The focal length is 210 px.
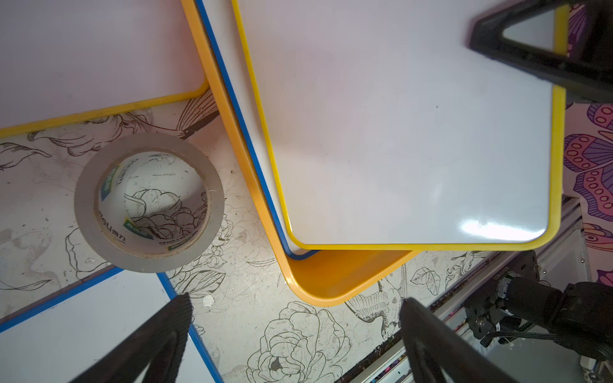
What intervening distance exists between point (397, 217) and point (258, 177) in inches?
4.54

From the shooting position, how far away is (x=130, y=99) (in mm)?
198

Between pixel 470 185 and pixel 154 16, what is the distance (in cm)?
29.8

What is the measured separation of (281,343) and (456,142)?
0.871 ft

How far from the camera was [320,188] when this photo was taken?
17.3cm

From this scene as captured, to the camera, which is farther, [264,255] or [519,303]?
[519,303]

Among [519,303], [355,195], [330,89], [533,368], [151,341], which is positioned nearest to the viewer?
[151,341]

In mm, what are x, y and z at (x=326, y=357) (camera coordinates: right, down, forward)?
(39, 208, 280)

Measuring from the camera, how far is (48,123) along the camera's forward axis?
0.591 feet

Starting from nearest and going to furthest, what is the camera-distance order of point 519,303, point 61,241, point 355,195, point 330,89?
1. point 330,89
2. point 355,195
3. point 61,241
4. point 519,303

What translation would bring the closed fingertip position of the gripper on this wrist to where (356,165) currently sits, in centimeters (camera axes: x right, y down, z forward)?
(4.4, -6.5, 6.3)

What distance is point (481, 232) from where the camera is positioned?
15.1cm

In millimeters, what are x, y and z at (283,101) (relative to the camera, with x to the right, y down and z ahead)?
(-9, -58, 155)

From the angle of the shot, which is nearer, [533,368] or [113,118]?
[113,118]

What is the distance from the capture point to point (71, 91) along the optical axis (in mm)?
184

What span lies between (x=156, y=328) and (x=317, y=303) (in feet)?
0.450

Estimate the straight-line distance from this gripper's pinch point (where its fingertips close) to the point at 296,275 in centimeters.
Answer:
9.4

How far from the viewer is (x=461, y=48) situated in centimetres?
12.1

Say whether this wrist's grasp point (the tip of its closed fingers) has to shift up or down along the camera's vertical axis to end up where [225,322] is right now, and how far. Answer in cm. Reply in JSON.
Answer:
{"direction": "down", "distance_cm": 8.8}

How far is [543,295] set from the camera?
0.350 metres

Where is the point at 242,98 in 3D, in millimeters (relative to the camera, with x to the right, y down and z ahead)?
(-42, -65, 168)

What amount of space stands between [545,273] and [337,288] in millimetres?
546

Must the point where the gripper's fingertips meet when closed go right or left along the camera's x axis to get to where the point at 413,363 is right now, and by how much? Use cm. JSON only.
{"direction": "right", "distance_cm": 4.7}

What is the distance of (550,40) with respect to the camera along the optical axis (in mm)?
110

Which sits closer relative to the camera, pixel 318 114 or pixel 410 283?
pixel 318 114

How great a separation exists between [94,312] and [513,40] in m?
0.359

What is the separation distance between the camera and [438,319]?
78mm
